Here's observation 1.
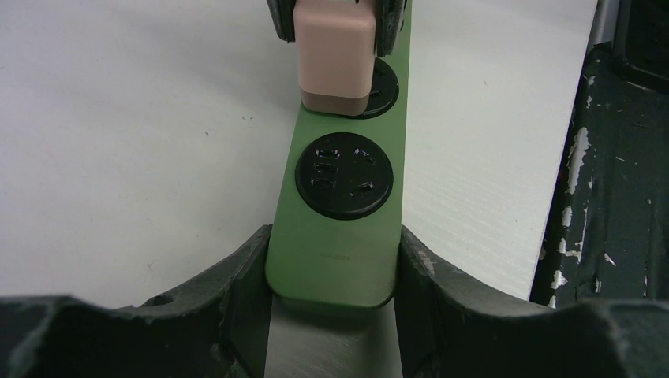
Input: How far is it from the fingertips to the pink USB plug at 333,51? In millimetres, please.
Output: 75
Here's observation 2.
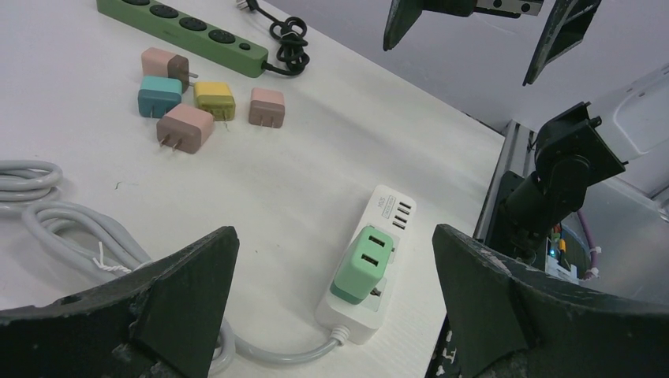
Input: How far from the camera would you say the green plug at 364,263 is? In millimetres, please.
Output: 230
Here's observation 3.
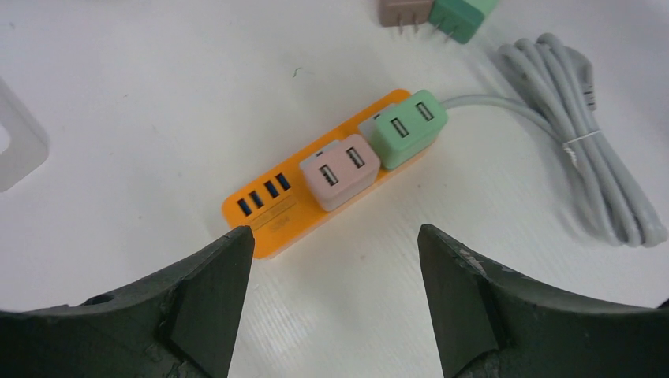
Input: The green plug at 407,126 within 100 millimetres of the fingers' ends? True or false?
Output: true
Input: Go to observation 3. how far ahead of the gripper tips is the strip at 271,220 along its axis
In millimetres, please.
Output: 49
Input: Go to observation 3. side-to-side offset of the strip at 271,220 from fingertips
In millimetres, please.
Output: left: 43
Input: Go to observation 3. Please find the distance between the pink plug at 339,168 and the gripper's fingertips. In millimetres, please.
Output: 50
